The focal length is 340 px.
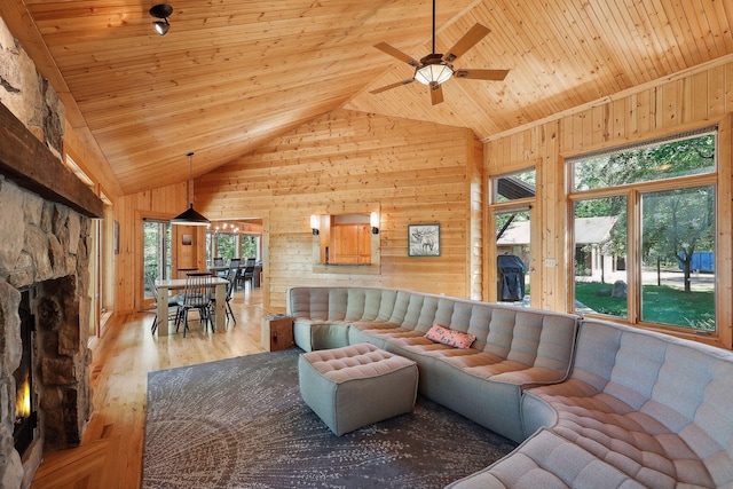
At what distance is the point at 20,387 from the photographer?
1872 millimetres

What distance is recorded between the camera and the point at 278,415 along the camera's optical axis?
275 cm

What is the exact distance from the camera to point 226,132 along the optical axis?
5.02 meters

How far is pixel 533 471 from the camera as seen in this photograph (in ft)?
4.69

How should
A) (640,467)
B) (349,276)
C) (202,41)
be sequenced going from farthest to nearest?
(349,276), (202,41), (640,467)

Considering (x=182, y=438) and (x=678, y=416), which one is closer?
(x=678, y=416)

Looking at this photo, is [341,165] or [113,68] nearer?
[113,68]

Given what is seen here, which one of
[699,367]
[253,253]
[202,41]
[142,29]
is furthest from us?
[253,253]

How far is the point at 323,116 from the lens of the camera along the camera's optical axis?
6.67 metres

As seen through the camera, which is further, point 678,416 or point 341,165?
point 341,165

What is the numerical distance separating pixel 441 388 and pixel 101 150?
4348 mm

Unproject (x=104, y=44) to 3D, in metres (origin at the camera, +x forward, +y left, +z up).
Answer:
(2.11, 1.61, 1.23)

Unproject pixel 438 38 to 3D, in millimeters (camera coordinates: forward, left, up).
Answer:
(4258, -888, 2558)

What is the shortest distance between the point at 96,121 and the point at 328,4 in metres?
2.31

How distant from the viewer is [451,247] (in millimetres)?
5801

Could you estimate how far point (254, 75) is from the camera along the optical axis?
3467mm

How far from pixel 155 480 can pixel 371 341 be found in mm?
2052

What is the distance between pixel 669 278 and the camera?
3.97 metres

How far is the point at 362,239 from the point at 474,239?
2.81 metres

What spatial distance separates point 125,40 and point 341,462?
2975 millimetres

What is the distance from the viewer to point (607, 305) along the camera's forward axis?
4543 millimetres

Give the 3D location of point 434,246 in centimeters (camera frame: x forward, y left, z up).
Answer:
(589, -117, -4)

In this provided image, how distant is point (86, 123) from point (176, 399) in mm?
2575
